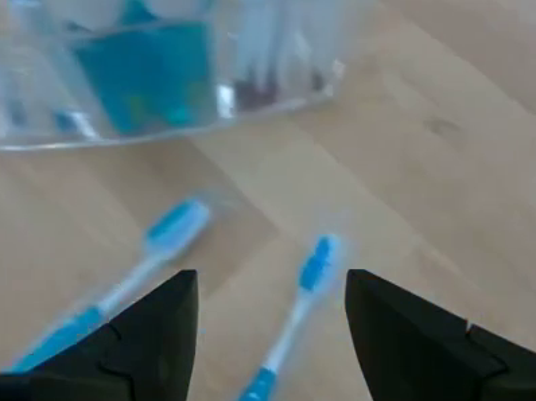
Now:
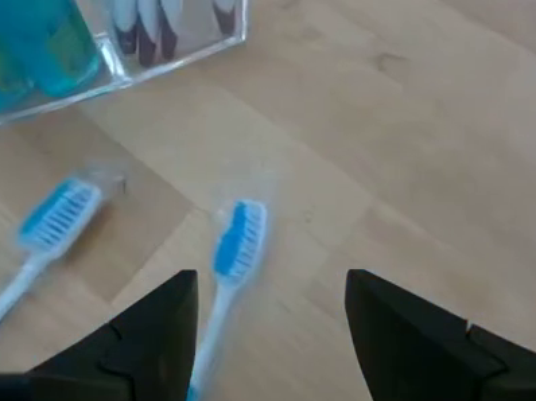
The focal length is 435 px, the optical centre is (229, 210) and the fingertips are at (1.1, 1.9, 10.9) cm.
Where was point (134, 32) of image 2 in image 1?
[247, 82]
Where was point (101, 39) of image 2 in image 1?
[221, 85]
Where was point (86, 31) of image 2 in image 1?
[208, 78]
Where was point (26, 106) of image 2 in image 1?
[148, 132]
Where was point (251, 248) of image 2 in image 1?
[328, 270]
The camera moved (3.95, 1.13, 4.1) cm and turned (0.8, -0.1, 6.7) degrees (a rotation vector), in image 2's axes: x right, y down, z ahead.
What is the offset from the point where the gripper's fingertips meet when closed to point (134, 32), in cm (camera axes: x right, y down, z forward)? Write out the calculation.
Match in image 1: (247, 82)
Lens distortion: small
Without the rotation = (247, 82) rotated by (-0.8, 0.1, -6.7) degrees = (233, 87)
Parallax in x = 233 - 134 = 99 px
Pixels from centre = 233 - 229 = 4 px
Depth = (focal length * move right - pixels from centre * move ahead) / parallax = (435 * 3.95 - 4 * 4.1) / 99 = (1718.25 - 16.4) / 99 = 1701.85 / 99 = 17.2 cm
Right of the camera = (x - centre x) * depth / focal length = (134 - 229) * 17.2 / 435 = -3.8 cm
Down from the camera = (y - centre y) * depth / focal length = (32 - 210) * 17.2 / 435 = -7.0 cm
From the fingertips = (right, down, depth) - fingertips = (-3.8, -7.0, 17.2) - (1.1, 1.9, 10.9) = (-4.9, -8.9, 6.3) cm
Between the fingers? no
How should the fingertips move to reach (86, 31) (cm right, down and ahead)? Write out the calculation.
Match in image 1: (208, 78)
Lens distortion: small
Without the rotation = (208, 78) rotated by (-0.8, 0.1, -6.7) degrees = (194, 88)
Parallax in x = 194 - 86 = 108 px
Pixels from centre = 194 - 229 = -35 px
Depth = (focal length * move right - pixels from centre * move ahead) / parallax = (435 * 3.95 - (-35) * 4.1) / 108 = (1718.25 - (-143.5)) / 108 = 1861.75 / 108 = 17.2 cm
Right of the camera = (x - centre x) * depth / focal length = (86 - 229) * 17.2 / 435 = -5.7 cm
Down from the camera = (y - centre y) * depth / focal length = (31 - 210) * 17.2 / 435 = -7.1 cm
From the fingertips = (right, down, depth) - fingertips = (-5.7, -7.1, 17.2) - (1.1, 1.9, 10.9) = (-6.8, -9.0, 6.3) cm
Between the fingers? no
